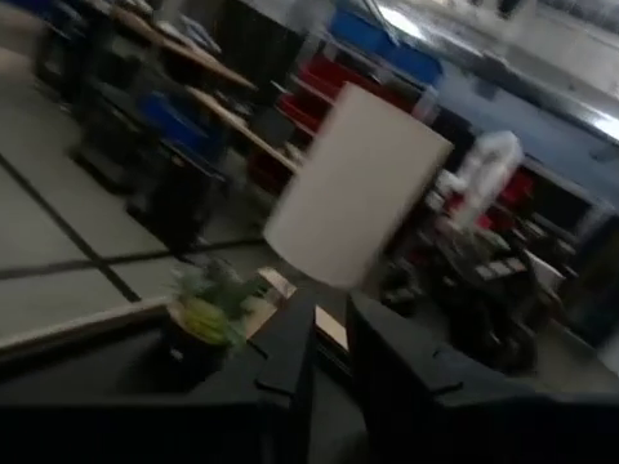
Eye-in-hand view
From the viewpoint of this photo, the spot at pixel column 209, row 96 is 3.37 metres away.
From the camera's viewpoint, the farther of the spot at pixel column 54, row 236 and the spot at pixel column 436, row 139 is the spot at pixel column 54, row 236.
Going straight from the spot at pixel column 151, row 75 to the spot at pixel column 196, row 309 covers 3.34 metres.
